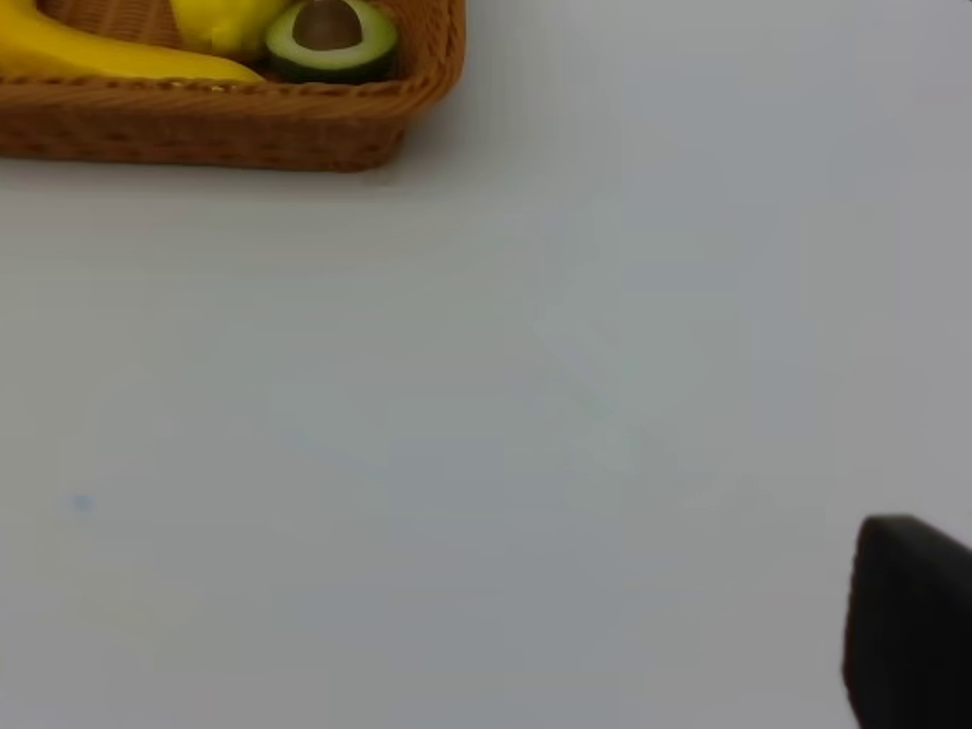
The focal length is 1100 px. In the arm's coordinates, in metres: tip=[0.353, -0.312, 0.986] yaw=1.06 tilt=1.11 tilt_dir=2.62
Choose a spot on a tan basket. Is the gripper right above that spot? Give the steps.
Tan basket: at (152, 134)
Spot straight below the gripper: below the image
Offset right in the image ≈ -0.106 m
Offset up in the image ≈ 0.346 m
Image right, in the arm's axes = (cos(yaw), sin(yaw)) = (cos(1.06), sin(1.06)) = (0.489, 0.872)
Image up, in the arm's axes = (-sin(yaw), cos(yaw)) = (-0.872, 0.489)
Move = offset right * image right + offset up * image up = -0.106 * (0.489, 0.872) + 0.346 * (-0.872, 0.489) = (-0.354, 0.077) m
New position = tip + move = (0.353, -0.312) + (-0.354, 0.077) = (-0.001, -0.235) m
Length of the move = sqrt((-0.354)^2 + 0.077^2) = 0.362 m
Lined up (within 0.02 m)? 0.362 >= 0.02, so no
